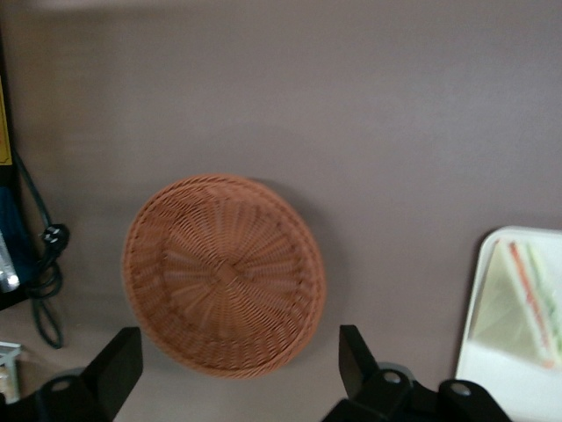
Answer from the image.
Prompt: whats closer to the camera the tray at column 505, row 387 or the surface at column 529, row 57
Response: The surface at column 529, row 57.

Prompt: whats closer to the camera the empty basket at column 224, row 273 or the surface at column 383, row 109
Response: The surface at column 383, row 109.

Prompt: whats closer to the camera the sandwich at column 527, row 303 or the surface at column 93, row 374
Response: The surface at column 93, row 374.

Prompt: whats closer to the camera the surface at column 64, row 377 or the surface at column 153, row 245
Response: The surface at column 64, row 377.

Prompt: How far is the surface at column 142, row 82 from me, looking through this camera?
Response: 500 millimeters.

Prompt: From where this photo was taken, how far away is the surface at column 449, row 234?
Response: 455 millimeters.

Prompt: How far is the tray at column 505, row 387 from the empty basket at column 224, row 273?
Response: 426 millimeters.

